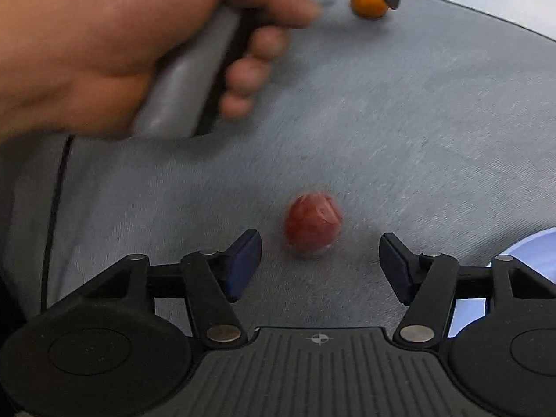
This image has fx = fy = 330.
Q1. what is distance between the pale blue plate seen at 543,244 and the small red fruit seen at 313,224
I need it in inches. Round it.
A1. 5

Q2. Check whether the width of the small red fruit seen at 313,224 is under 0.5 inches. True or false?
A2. false

